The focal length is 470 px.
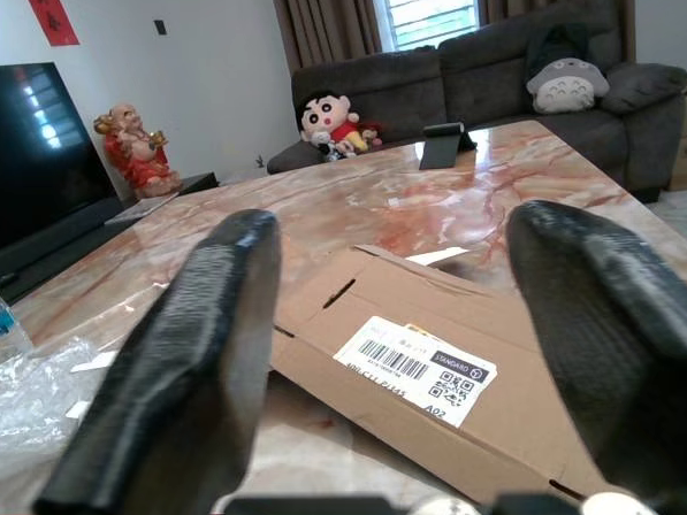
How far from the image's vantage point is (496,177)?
2.212 ft

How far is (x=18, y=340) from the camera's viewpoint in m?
0.520

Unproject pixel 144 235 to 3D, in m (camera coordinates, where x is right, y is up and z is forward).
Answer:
(-0.388, 0.044, 0.896)

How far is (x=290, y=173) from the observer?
1054mm

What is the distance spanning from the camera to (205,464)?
0.213 feet

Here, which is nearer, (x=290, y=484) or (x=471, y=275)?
(x=290, y=484)

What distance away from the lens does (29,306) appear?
700 millimetres

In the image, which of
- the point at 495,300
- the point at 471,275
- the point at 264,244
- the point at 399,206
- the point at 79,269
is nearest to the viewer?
the point at 264,244

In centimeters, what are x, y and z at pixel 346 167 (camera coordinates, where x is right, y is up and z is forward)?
(0.6, 19.0, 96.9)

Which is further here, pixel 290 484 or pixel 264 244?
pixel 290 484

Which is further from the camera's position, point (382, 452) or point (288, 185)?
point (288, 185)

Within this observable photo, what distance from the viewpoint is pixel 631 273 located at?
64mm

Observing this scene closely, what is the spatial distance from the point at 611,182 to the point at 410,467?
17.85 inches

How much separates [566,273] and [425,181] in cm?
68.8

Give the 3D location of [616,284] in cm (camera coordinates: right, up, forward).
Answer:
(3.8, -0.4, 6.4)

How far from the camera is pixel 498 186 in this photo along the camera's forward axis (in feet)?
2.095

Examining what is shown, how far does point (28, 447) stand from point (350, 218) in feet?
1.489

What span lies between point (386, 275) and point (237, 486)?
317 mm

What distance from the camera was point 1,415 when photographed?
353mm

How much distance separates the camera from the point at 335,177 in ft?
3.004

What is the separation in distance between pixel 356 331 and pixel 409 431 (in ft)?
0.297

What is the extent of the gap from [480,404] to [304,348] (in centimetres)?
13.0

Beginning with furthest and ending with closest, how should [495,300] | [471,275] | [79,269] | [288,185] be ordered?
[288,185] → [79,269] → [471,275] → [495,300]
